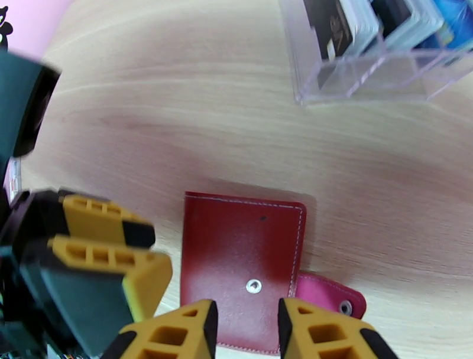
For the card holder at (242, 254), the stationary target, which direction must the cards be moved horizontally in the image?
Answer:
left
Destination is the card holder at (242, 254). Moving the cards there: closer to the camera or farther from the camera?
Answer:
farther
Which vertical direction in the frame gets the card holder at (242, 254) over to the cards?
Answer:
up
